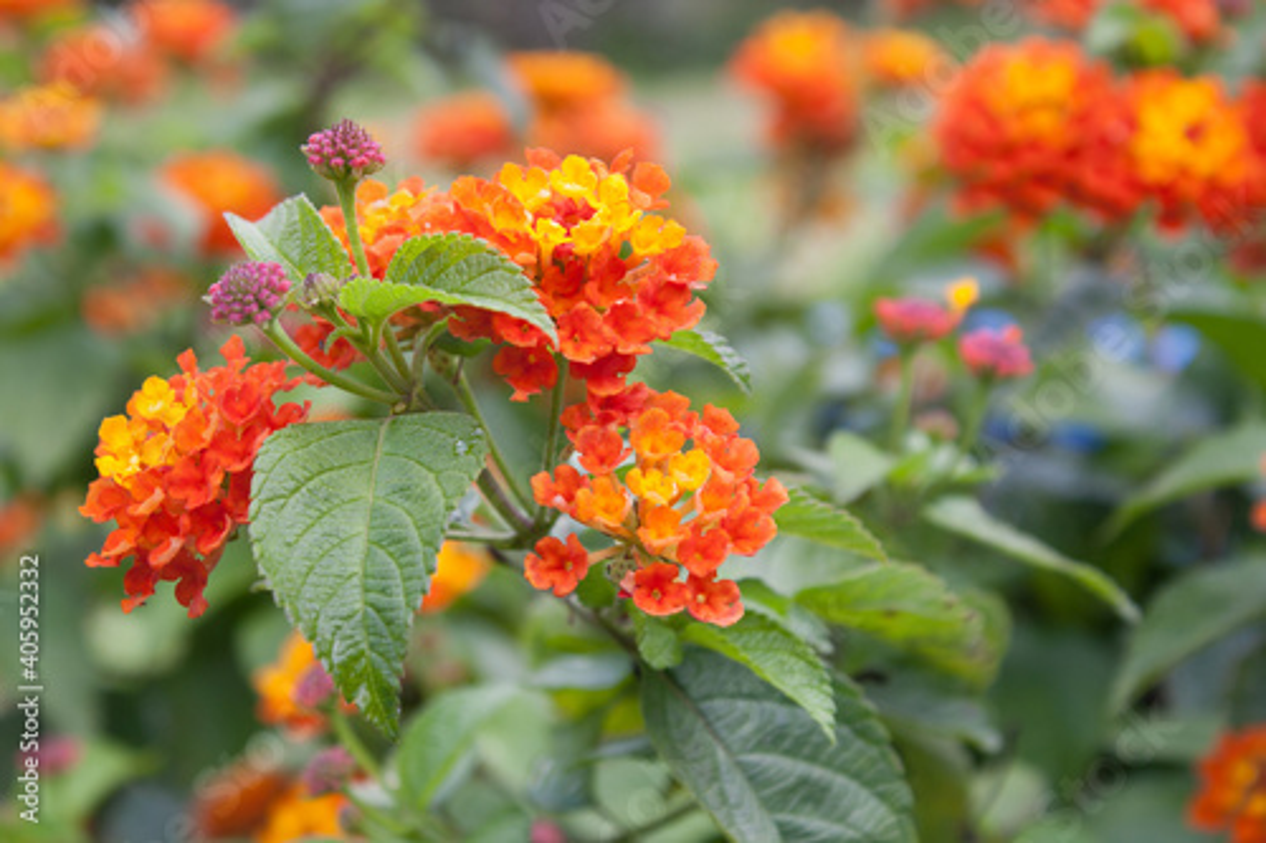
1. Estimate the purple flower bud at pixel [249, 294]'s real width, not how big it looks in the image. Say it as you would aloud.
One centimetre
2. What distance separates the purple flower bud at pixel [249, 294] from the green stem at pixel [492, 441]? Say it as you would aloud.
Four centimetres
